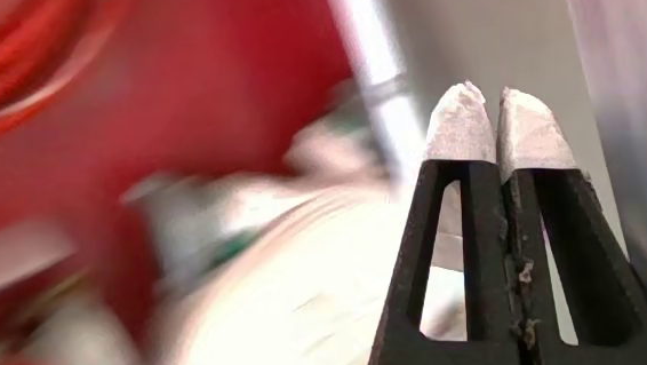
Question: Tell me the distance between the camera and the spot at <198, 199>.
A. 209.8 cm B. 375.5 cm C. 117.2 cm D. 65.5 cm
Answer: D

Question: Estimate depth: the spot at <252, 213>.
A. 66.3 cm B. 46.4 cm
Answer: A

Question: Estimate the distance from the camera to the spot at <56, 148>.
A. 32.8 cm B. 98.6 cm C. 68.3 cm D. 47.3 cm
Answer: C

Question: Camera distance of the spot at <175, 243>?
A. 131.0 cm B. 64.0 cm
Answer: B

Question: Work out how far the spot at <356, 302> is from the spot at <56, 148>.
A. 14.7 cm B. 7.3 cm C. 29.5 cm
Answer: C

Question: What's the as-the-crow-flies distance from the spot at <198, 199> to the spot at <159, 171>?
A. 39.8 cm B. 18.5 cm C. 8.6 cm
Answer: C

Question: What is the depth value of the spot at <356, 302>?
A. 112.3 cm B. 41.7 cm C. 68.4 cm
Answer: C

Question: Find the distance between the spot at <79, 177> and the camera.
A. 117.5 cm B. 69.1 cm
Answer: B

